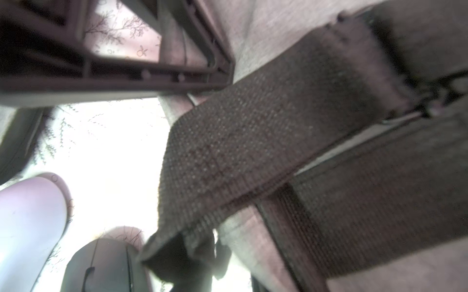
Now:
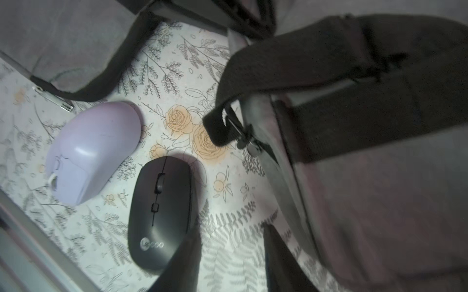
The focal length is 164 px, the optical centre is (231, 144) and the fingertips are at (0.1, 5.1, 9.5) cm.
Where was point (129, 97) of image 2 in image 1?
[48, 167]
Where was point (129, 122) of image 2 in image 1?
[47, 204]
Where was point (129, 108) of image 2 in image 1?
[47, 183]
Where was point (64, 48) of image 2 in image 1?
out of view
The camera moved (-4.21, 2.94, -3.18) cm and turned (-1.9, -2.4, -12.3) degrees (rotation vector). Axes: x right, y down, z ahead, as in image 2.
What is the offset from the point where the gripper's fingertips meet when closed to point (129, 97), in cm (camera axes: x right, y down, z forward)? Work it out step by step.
Same point in image 1: (48, 167)
Lens distortion: small
Without the rotation = (48, 167) rotated by (1.9, 2.4, 12.3) degrees = (63, 124)
Parallax in x = 63 - 129 = -66 px
Pixels from centre = 63 - 231 = -168 px
Depth = (focal length * move right - pixels from centre * move ahead) / parallax = (164 * (-4.21) - (-168) * (-3.18)) / (-66) = (-690.44 - 534.24) / (-66) = -1224.68 / (-66) = 18.6 cm
Right of the camera ~ -11.6 cm
Down from the camera ~ -5.0 cm
From the fingertips = (right, down, depth) - fingertips = (-11.6, -5.0, 18.6) - (0.1, 5.1, 9.5) = (-11.7, -10.1, 9.1) cm
Between the fingers? no
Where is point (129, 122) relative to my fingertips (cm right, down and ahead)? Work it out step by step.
Same point in image 1: (47, 204)
Lens distortion: small
Without the rotation = (47, 204) rotated by (1.9, 2.4, 12.3) degrees = (56, 158)
Parallax in x = 56 - 129 = -73 px
Pixels from centre = 56 - 231 = -175 px
Depth = (focal length * move right - pixels from centre * move ahead) / parallax = (164 * (-4.21) - (-175) * (-3.18)) / (-73) = (-690.44 - 556.5) / (-73) = -1246.94 / (-73) = 17.1 cm
Right of the camera = (x - centre x) * depth / focal length = (129 - 231) * 17.1 / 164 = -10.6 cm
Down from the camera = (y - centre y) * depth / focal length = (122 - 144) * 17.1 / 164 = -2.3 cm
From the fingertips = (right, down, depth) - fingertips = (-10.6, -2.3, 17.1) - (0.1, 5.1, 9.5) = (-10.7, -7.4, 7.6) cm
Between the fingers? no
